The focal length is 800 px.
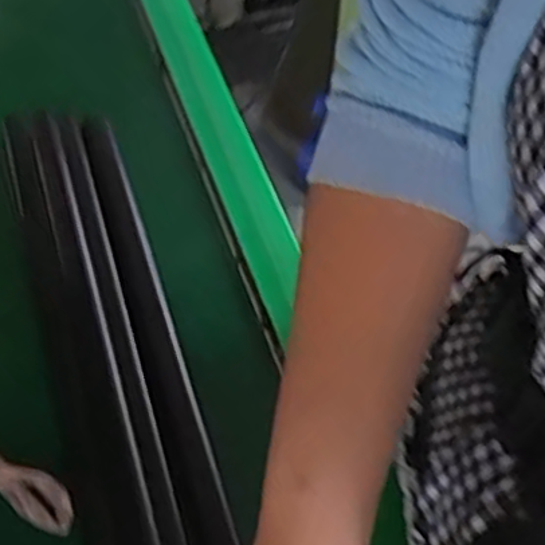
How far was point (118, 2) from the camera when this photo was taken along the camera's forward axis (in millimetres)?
964

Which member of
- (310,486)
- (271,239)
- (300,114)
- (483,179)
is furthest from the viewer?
(300,114)

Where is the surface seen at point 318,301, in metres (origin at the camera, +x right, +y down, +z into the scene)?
(0.018, 0.012, 0.319)

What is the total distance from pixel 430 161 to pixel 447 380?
0.113 meters

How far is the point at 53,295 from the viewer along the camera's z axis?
1.909 feet

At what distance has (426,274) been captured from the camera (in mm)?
330

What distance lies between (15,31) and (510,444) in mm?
690

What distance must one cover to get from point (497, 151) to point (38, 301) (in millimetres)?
376

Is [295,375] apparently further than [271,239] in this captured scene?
No

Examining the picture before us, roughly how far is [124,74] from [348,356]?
0.791 m

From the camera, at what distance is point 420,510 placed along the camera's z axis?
1.232 ft

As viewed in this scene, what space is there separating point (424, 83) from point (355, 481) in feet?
0.517

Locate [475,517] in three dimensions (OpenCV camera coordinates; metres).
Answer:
(0.085, 0.103, 0.335)

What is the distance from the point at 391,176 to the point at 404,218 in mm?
21

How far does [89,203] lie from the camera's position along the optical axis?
59.4 centimetres

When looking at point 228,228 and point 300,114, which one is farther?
point 300,114

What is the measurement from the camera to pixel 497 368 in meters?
0.357

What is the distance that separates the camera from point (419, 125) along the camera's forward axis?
0.334m

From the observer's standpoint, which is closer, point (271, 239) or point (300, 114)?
point (271, 239)

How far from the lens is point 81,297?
587 mm

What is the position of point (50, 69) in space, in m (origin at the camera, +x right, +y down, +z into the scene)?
(-0.246, -0.224, 0.887)

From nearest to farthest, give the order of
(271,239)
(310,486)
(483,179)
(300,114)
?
(310,486) → (483,179) → (271,239) → (300,114)

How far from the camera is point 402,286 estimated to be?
12.64 inches
